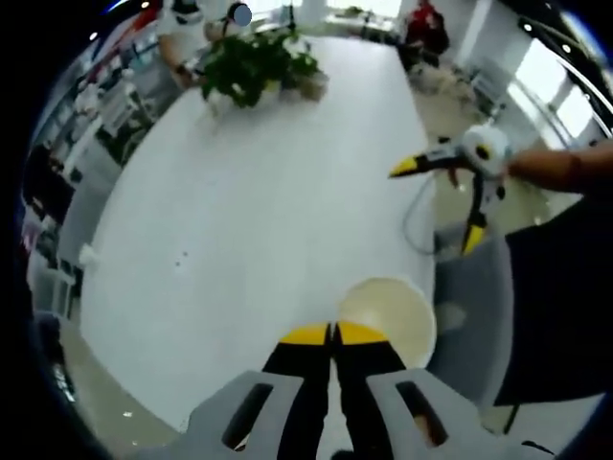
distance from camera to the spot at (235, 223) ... 45.3 cm
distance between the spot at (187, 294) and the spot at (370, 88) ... 99.3 cm
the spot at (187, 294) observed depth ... 38.3 cm
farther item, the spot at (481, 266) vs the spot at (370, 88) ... the spot at (370, 88)
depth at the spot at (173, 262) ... 40.8 cm
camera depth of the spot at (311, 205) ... 47.8 cm
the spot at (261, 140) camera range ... 55.5 cm
